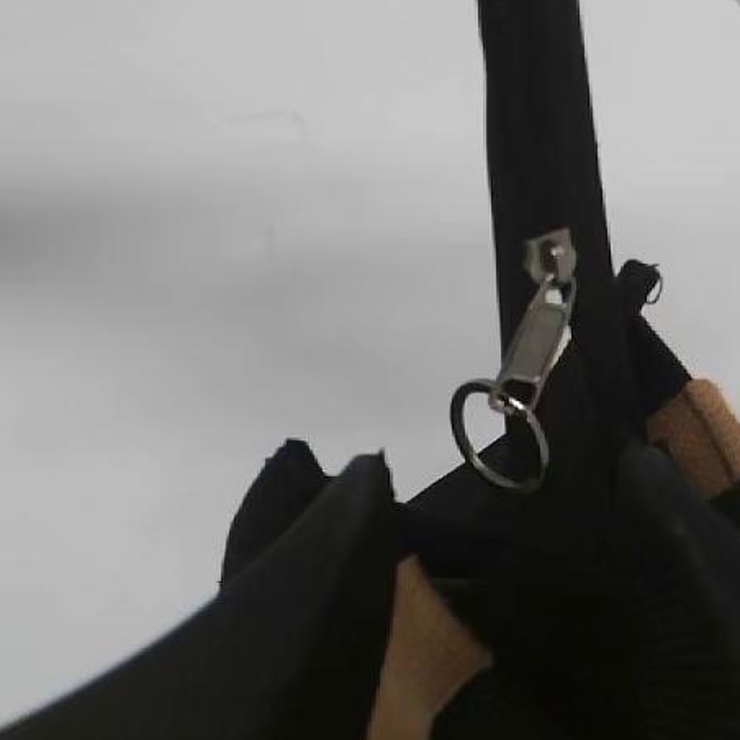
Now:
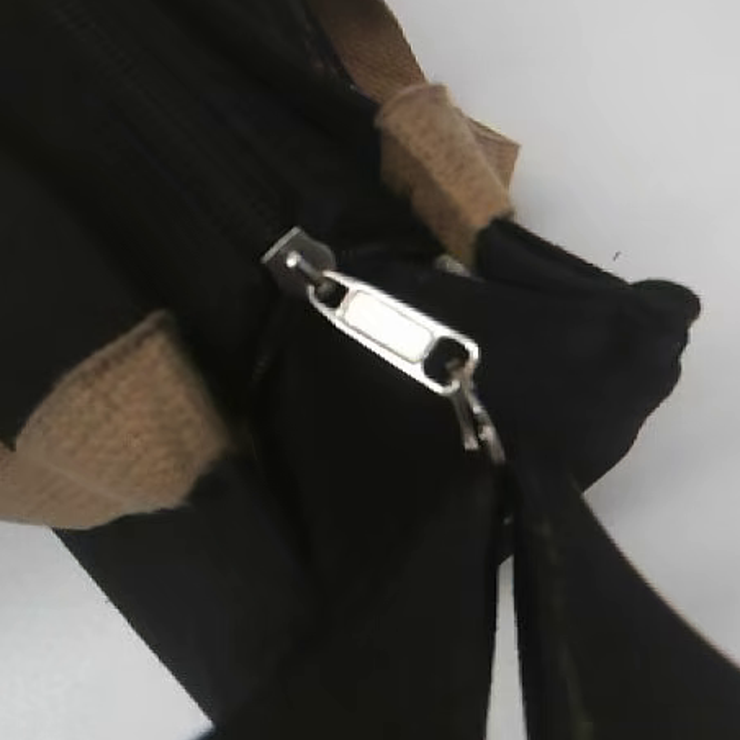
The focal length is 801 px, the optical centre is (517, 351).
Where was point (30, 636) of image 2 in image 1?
out of view
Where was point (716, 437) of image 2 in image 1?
out of view
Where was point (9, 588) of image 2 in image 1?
out of view
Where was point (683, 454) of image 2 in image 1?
out of view
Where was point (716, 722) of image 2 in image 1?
on the gripper
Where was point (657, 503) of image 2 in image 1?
out of view
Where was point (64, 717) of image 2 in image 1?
out of view
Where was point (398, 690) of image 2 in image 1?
on the gripper
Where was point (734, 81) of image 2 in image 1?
out of view
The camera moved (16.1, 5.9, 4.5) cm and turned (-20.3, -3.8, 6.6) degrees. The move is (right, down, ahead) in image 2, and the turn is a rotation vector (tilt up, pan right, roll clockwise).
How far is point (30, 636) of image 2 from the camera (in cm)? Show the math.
Same point in image 1: out of view, so can't triangulate
Depth by eye ≈ 27.1 cm
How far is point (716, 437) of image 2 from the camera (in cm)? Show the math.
Same point in image 1: out of view, so can't triangulate
Depth by eye ≈ 30.4 cm
